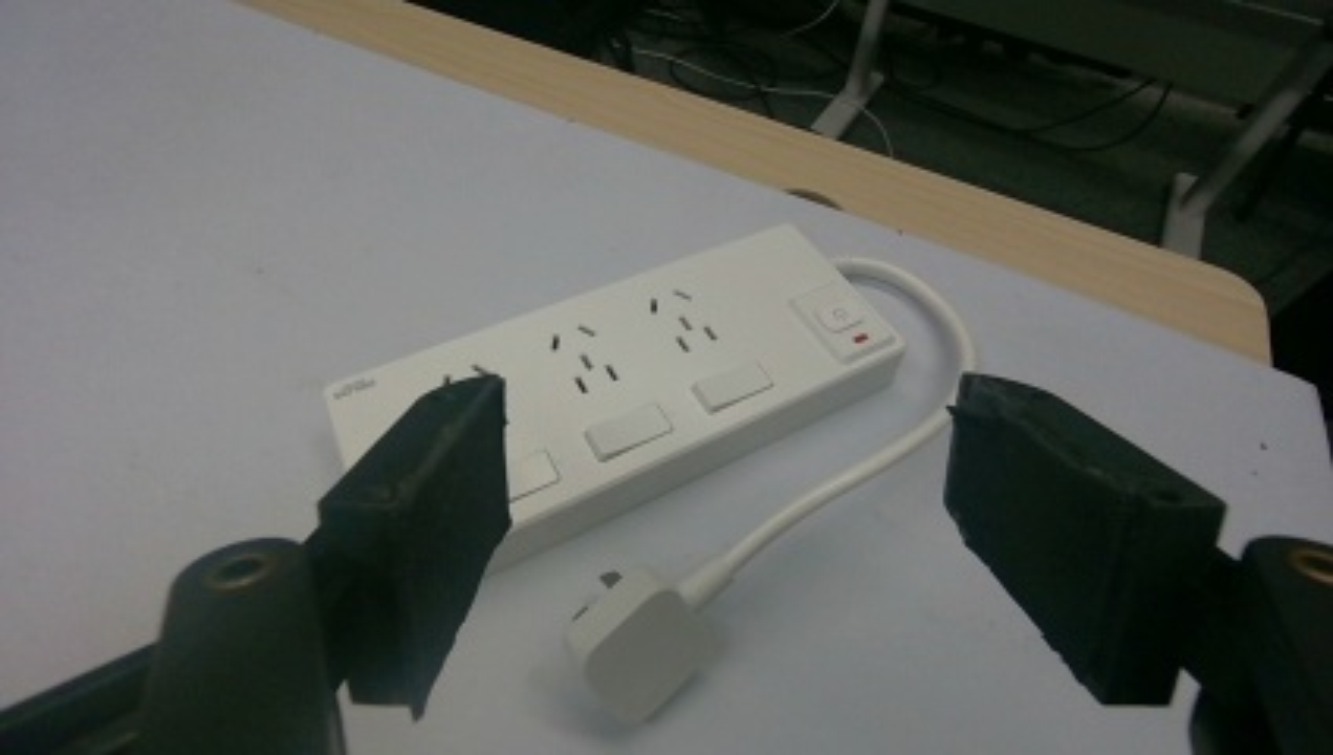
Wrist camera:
Tell me if the plug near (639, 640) is up or down from the power strip in this photo.
a) up
b) down
=> b
is the plug less than 2.1in across
a) No
b) Yes
=> b
